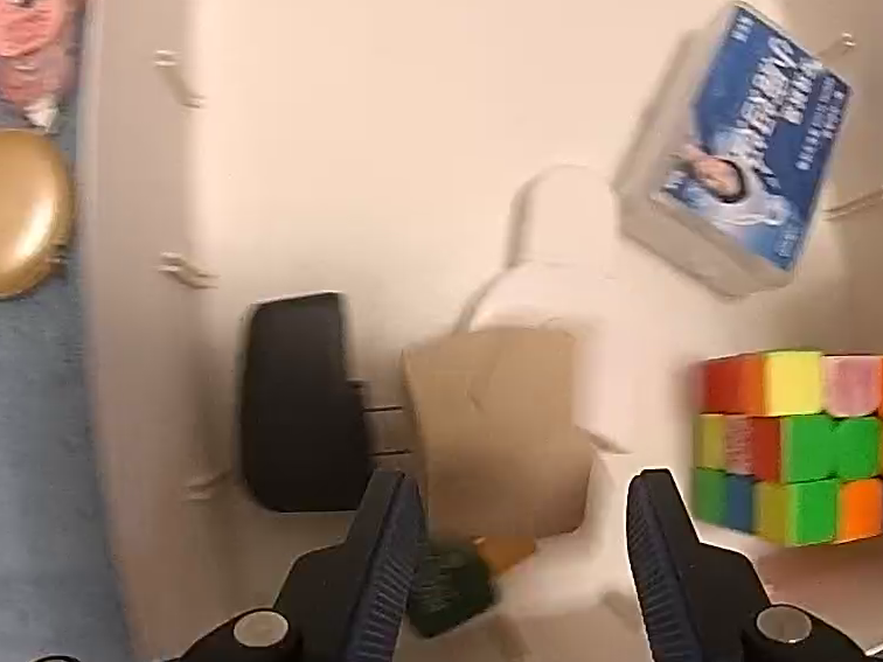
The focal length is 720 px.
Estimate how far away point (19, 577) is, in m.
0.177
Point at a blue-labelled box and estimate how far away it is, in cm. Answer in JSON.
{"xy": [738, 140], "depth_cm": 21.5}
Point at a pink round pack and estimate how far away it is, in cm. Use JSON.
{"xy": [32, 12], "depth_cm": 18.3}
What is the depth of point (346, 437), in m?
0.186
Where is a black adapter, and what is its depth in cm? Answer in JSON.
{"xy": [294, 422], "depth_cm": 18.4}
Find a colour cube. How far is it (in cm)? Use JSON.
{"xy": [808, 451], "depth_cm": 18.4}
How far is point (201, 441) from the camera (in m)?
0.179
